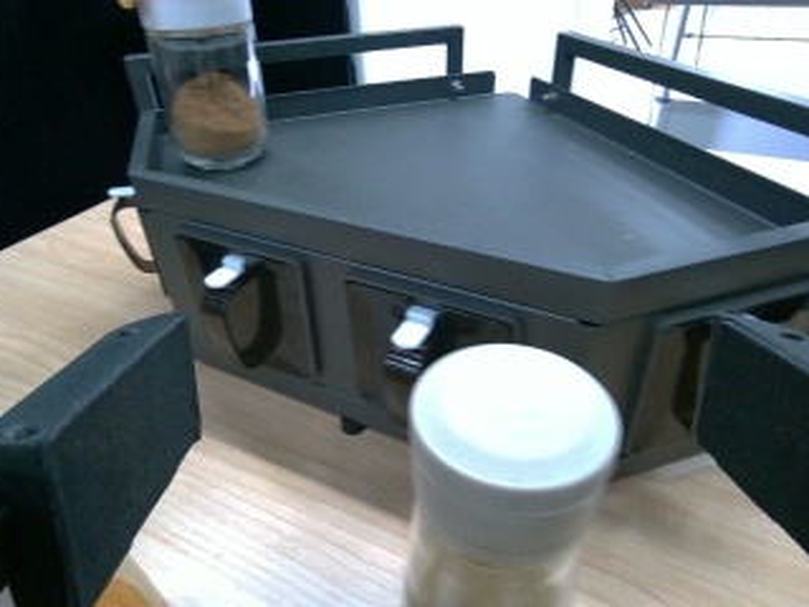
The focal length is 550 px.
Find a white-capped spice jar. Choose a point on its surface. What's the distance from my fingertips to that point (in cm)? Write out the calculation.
Where the fingertips would meet: pixel (440, 335), depth ~ 11.2 cm
White-capped spice jar: pixel (511, 476), depth ~ 11.0 cm
Ahead = object depth - fingertip depth = 11.0 - 11.2 = -0.2 cm
Right of the fingertips ~ 1.4 cm
Down from the fingertips ~ 2.8 cm
Straight-line distance = sqrt(ahead**2 + right**2 + down**2) = sqrt((-0.2)**2 + 1.4**2 + 2.8**2) = 3.1 cm
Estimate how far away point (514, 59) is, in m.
1.819
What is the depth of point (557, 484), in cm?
10.9
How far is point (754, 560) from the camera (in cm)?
20.7
